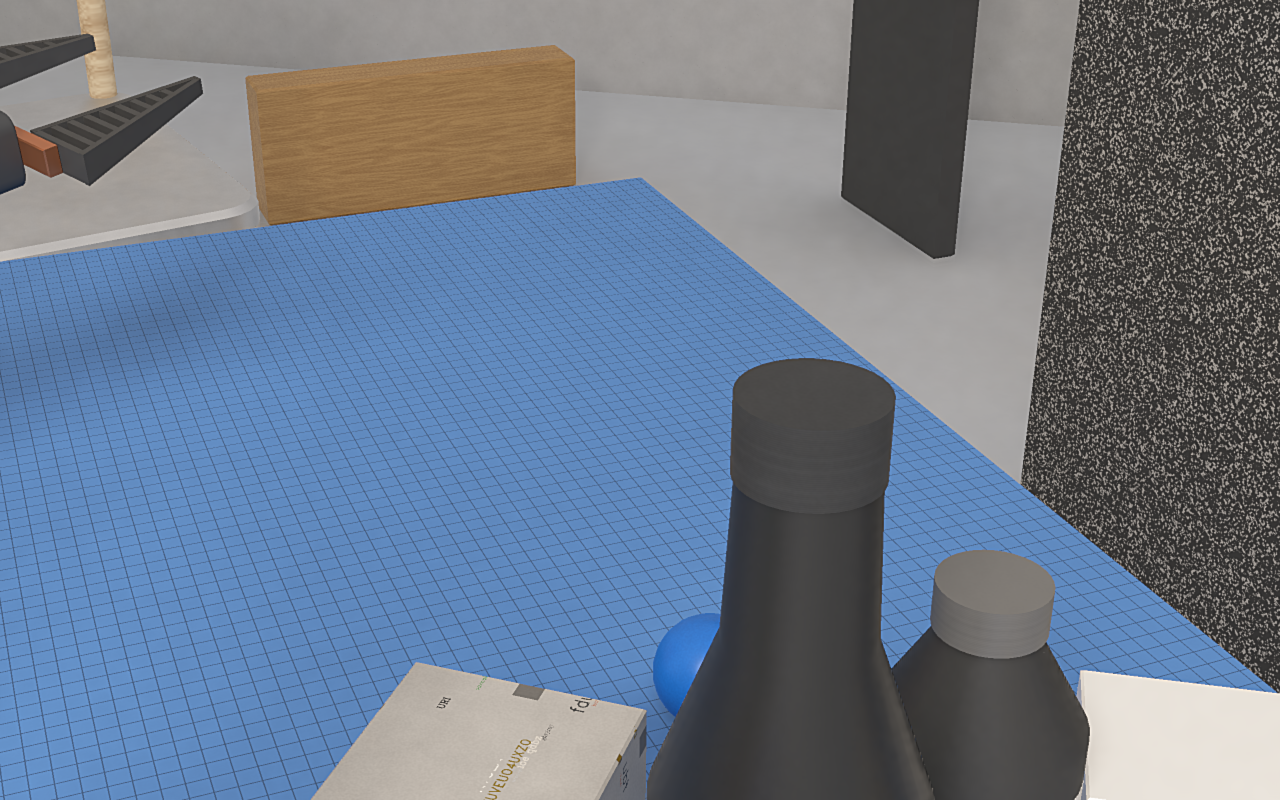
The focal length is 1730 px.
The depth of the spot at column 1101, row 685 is 51 cm.
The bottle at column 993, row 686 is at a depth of 43 cm.
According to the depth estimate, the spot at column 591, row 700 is 50 cm from the camera.
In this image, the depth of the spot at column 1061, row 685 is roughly 44 cm.
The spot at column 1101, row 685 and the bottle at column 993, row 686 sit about 10 cm from each other.
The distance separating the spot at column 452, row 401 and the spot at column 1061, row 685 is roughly 44 cm.
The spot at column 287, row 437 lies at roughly 79 cm from the camera.
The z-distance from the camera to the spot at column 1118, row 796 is 47 cm.
